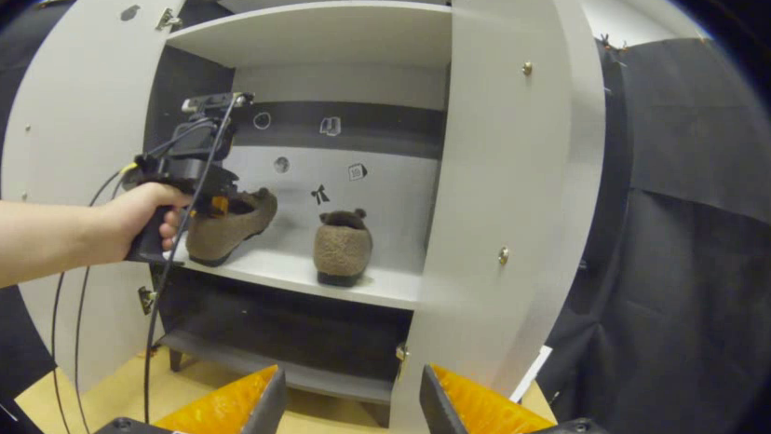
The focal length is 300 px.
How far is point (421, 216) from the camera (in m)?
0.61
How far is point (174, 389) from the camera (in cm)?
47.5
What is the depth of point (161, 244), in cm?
25.9
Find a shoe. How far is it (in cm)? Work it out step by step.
Pixel: (341, 236)
Endpoints: (314, 247), (371, 247)
Size in the image = 371 - 314 = 57 px
Real size ~ 7.8 cm
Depth = focal length * real size / size in the image = 300 * 7.8 / 57 = 41.1 cm
